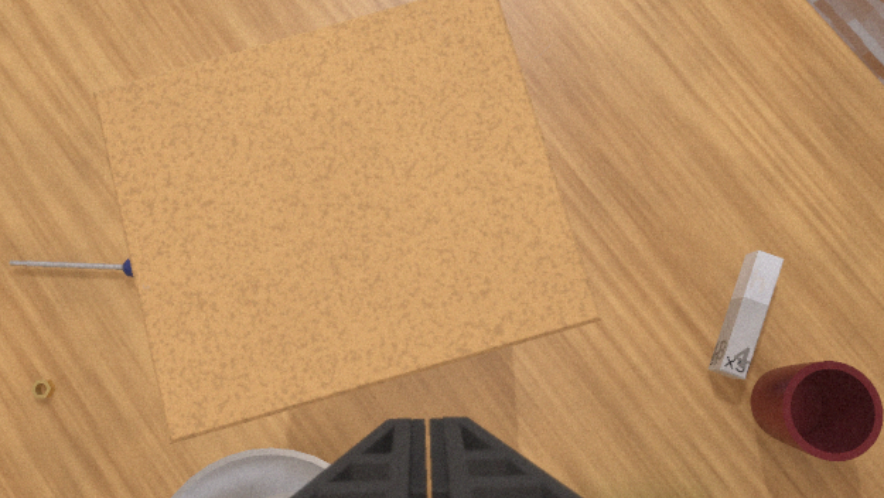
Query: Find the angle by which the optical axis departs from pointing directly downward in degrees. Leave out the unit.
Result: 9
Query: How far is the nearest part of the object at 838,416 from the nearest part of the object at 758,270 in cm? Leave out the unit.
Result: 1
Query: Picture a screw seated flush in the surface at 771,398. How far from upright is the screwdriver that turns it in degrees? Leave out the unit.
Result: 86
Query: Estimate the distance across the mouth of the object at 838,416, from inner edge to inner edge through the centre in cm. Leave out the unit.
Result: 4
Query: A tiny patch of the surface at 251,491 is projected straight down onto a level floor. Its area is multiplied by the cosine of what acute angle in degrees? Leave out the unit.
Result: 42
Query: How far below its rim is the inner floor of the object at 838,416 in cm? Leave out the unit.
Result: 4
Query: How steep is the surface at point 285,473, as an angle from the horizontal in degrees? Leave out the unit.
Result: 51
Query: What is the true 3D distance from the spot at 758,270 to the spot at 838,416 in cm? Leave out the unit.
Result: 8
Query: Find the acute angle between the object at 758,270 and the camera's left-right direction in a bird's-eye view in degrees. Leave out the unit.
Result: 69
